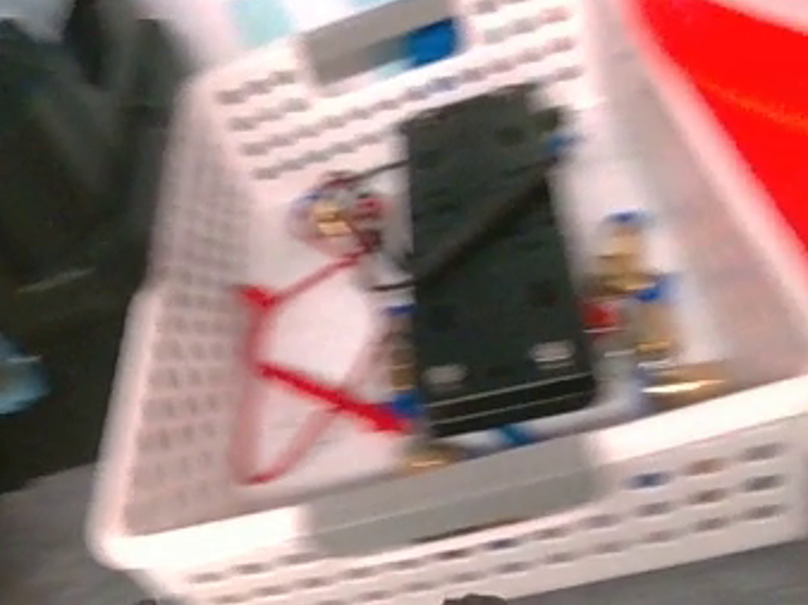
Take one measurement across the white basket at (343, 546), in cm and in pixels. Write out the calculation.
Real span ~ 20.9 cm
Edge pixels: (125, 352), (777, 221)
Span in the image = sqrt((777 - 125)**2 + (352 - 221)**2) = 665 px
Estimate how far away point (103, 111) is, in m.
0.363
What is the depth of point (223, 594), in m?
0.290
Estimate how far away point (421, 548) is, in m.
0.269
